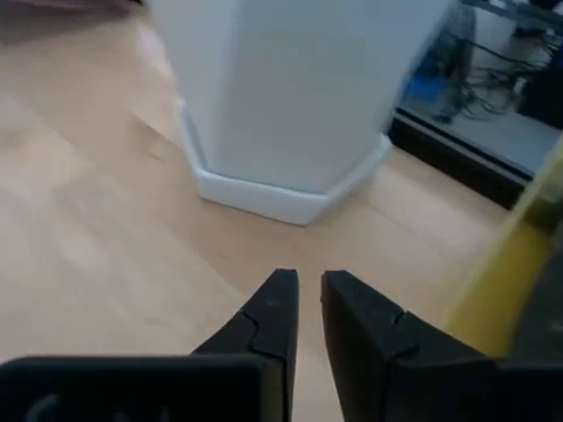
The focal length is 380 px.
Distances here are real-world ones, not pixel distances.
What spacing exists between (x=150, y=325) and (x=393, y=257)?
12.5cm

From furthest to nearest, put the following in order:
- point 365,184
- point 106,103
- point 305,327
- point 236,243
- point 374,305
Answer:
1. point 106,103
2. point 365,184
3. point 236,243
4. point 305,327
5. point 374,305

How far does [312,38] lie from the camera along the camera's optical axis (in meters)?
0.130

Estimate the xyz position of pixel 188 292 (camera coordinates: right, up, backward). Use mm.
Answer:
(-43, -38, -176)

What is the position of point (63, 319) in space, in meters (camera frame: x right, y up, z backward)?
(-0.094, -0.047, -0.161)

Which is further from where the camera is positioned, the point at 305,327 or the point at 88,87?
the point at 88,87

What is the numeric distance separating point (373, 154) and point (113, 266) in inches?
5.77

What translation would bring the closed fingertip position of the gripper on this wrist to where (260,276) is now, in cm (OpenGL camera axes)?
(-1.8, -1.2, -7.7)

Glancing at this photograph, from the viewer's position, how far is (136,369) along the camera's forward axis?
3.5cm

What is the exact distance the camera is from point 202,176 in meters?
0.203

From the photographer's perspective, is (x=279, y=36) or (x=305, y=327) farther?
(x=305, y=327)

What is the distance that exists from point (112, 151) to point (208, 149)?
76 millimetres

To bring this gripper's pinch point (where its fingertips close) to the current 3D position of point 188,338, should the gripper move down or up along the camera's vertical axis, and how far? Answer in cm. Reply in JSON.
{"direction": "down", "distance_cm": 3.5}

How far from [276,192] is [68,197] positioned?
4.47 inches

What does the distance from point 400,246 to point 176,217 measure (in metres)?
0.122

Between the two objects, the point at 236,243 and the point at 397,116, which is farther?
the point at 397,116

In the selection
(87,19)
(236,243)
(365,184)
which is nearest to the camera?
(236,243)

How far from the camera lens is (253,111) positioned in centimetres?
16.0

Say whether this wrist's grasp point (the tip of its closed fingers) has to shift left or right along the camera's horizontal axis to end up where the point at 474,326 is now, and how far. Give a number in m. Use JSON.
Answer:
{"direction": "right", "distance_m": 0.075}

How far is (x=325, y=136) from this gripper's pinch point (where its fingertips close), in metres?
0.082

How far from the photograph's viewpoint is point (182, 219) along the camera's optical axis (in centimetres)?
20.4

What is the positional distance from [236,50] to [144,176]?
11.3 centimetres

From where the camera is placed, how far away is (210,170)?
0.663ft

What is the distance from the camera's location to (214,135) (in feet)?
0.593

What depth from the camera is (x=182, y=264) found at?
0.609 feet

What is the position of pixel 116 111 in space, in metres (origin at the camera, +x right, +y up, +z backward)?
(-0.112, 0.067, -0.258)

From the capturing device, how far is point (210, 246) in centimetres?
19.4
